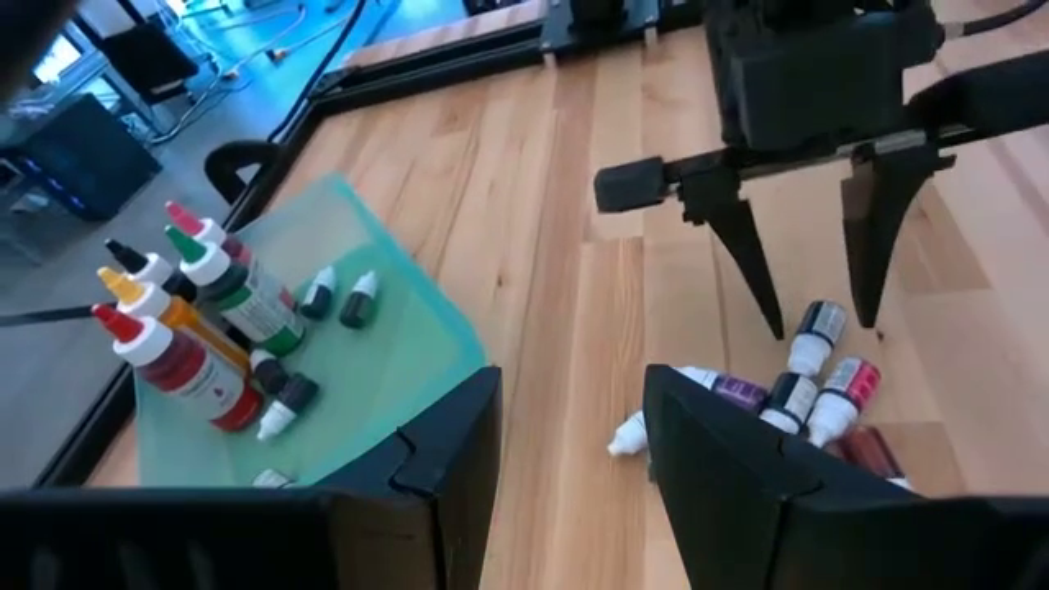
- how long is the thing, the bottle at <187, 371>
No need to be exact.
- 0.12 m.
